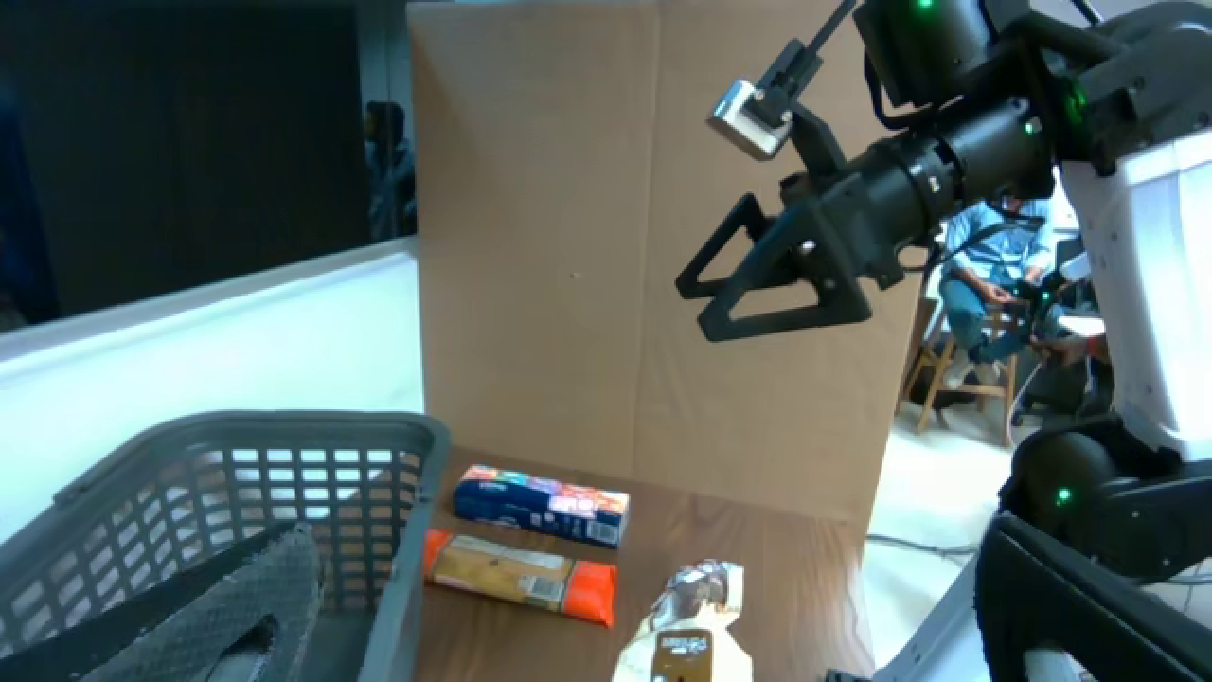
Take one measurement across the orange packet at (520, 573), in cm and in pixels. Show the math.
Actual span ~ 6.5 cm
Edges: (515, 601), (525, 552)
Span in the image = sqrt((525 - 515)**2 + (601 - 552)**2) = 50 px
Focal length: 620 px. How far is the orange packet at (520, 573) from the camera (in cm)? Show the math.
Distance = focal length * actual span / span in the image = 620 * 6.5 / 50 = 80.6 cm
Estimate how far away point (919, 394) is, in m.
3.624
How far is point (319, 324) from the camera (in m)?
0.888
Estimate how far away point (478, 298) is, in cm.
108.4
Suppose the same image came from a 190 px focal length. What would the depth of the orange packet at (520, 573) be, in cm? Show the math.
Distance = focal length * actual span / span in the image = 190 * 6.5 / 50 = 24.7 cm
